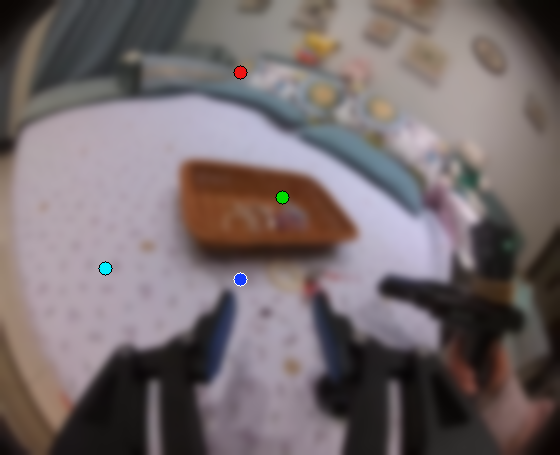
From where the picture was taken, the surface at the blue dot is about 10.8in away.
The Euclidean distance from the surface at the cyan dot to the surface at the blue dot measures 6.8in.
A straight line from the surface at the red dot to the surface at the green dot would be 47.5in long.
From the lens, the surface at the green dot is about 16.6in away.
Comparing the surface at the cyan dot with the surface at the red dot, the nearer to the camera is the surface at the cyan dot.
